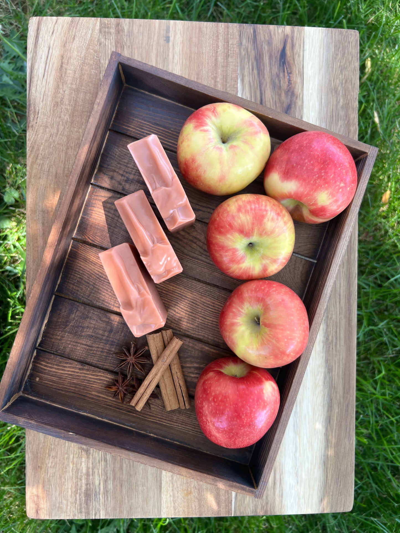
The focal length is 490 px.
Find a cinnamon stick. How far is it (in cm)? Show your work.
Location: (177, 373)
Edges: (166, 329), (186, 408)
Span in pixels = √((186 − 166)² + (408 − 329)²) = 81 px
Actual span ≈ 7.5 cm
Depth = focal length × actual span ÷ span in pixels = 490 × 7.5 ÷ 81 = 45.4 cm
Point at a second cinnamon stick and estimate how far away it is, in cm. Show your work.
Location: (166, 376)
Edges: (153, 333), (173, 408)
Span in pixels = √((173 − 153)² + (408 − 333)²) = 78 px
Actual span ≈ 7.1 cm
Depth = focal length × actual span ÷ span in pixels = 490 × 7.1 ÷ 78 = 44.6 cm
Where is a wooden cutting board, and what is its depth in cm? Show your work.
Location: (332, 364)
Edges: (179, 24), (216, 513)
Span in pixels = √((216 − 179)² + (513 − 24)²) = 490 px
Actual span ≈ 47.2 cm
Depth = focal length × actual span ÷ span in pixels = 490 × 47.2 ÷ 490 = 47.2 cm
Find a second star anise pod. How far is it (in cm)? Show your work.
Location: (132, 358)
Edges: (114, 368), (147, 349)
Span in pixels = √((147 − 114)² + (368 − 349)²) = 38 px
Actual span ≈ 3.5 cm
Depth = focal length × actual span ÷ span in pixels = 490 × 3.5 ÷ 38 = 45.1 cm
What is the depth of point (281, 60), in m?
0.480
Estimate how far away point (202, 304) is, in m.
0.455
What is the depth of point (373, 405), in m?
0.607
